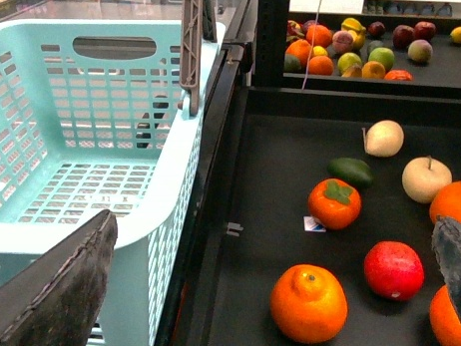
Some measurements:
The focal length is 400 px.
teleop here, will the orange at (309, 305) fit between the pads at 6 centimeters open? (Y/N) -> N.
